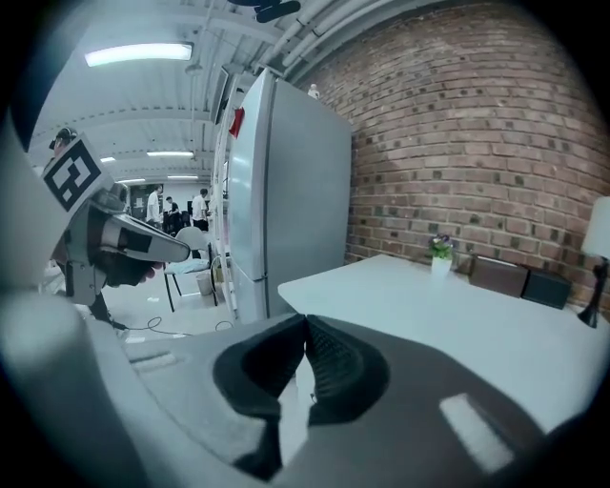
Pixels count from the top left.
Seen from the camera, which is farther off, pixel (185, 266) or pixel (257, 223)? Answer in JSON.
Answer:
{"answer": "pixel (185, 266)"}
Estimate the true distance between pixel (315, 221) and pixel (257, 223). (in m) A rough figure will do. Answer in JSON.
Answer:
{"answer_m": 0.27}
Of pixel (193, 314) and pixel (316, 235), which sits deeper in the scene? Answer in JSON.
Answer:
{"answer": "pixel (193, 314)"}
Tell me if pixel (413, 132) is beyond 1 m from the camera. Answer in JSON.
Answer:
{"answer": false}
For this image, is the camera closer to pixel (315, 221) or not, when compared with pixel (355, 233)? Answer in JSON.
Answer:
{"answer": true}
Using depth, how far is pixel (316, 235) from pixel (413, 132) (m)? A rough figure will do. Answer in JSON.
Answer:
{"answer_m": 0.71}
